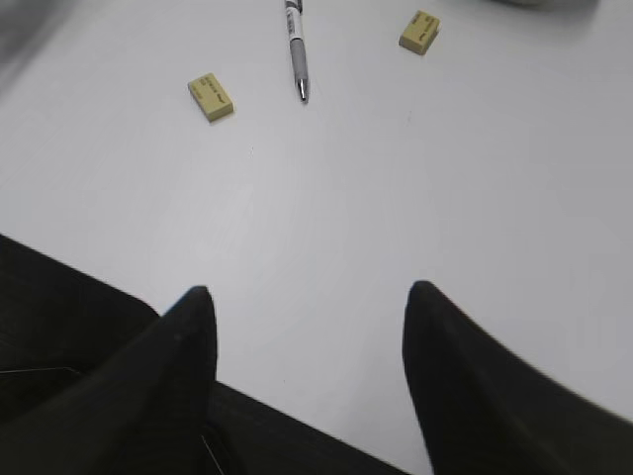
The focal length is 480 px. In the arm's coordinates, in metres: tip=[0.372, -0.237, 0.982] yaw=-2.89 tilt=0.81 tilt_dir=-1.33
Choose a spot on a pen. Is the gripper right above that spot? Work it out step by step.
Pen: at (298, 34)
Where the gripper would land: (304, 376)
Offset right in the picture ≈ -0.003 m
Offset up in the picture ≈ 0.260 m
Picture right, in the arm's axes = (cos(yaw), sin(yaw)) = (cos(-2.89), sin(-2.89)) = (-0.969, -0.249)
Picture up, in the arm's axes = (-sin(yaw), cos(yaw)) = (0.249, -0.969)
Move = offset right × picture right + offset up × picture up = -0.003 × (-0.969, -0.249) + 0.260 × (0.249, -0.969) = (0.068, -0.251) m
Target = tip + move = (0.372, -0.237) + (0.068, -0.251) = (0.440, -0.488) m
Length of the move = √(0.068² + (-0.251)²) = 0.260 m
Lined up (within 0.02 m)? 0.260 ≥ 0.02, so no
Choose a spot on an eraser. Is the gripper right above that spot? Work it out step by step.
Eraser: at (212, 98)
Where the gripper would land: (304, 376)
Offset right in the picture ≈ -0.067 m
Offset up in the picture ≈ 0.197 m
Picture right, in the arm's axes = (cos(yaw), sin(yaw)) = (cos(-2.89), sin(-2.89)) = (-0.969, -0.249)
Picture up, in the arm's axes = (-sin(yaw), cos(yaw)) = (0.249, -0.969)
Move = offset right × picture right + offset up × picture up = -0.067 × (-0.969, -0.249) + 0.197 × (0.249, -0.969) = (0.114, -0.174) m
Target = tip + move = (0.372, -0.237) + (0.114, -0.174) = (0.486, -0.411) m
Length of the move = √(0.114² + (-0.174)²) = 0.208 m
Lined up (within 0.02 m)? 0.208 ≥ 0.02, so no
